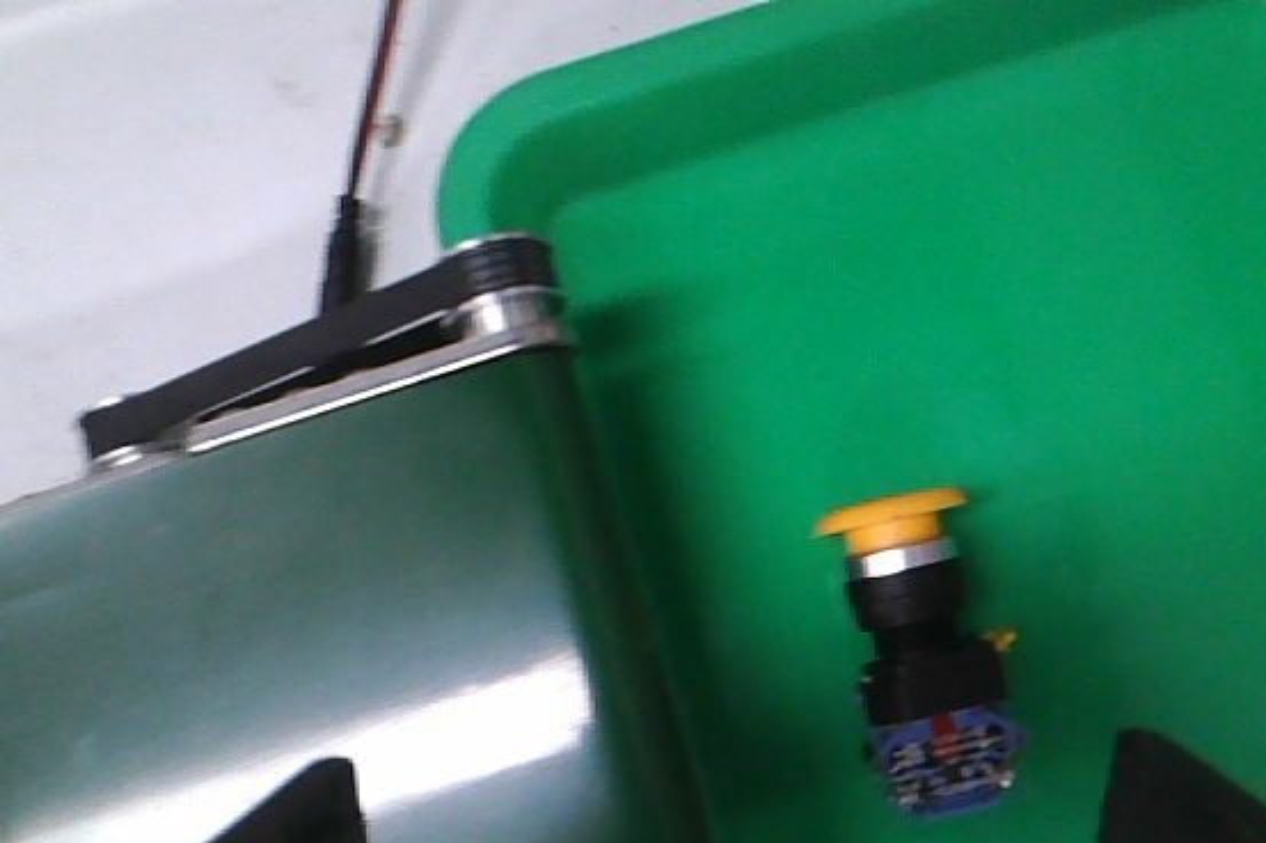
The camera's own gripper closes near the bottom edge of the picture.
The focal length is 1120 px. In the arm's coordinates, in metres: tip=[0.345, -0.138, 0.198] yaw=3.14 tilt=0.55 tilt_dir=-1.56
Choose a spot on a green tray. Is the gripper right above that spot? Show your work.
Green tray: at (1106, 264)
Going straight down, the gripper lands at: (757, 778)
Offset right in the picture ≈ 0.098 m
Offset up in the picture ≈ 0.135 m
Picture right, in the arm's axes = (cos(yaw), sin(yaw)) = (cos(3.14), sin(3.14)) = (-1.000, 0.002)
Picture up, in the arm's axes = (-sin(yaw), cos(yaw)) = (-0.002, -1.000)
Move = offset right × picture right + offset up × picture up = 0.098 × (-1.000, 0.002) + 0.135 × (-0.002, -1.000) = (-0.098, -0.135) m
Goal = tip + move = (0.345, -0.138) + (-0.098, -0.135) = (0.247, -0.273) m
Distance to move = √((-0.098)² + (-0.135)²) = 0.167 m
Lined up (within 0.02 m)? 0.167 ≥ 0.02, so no
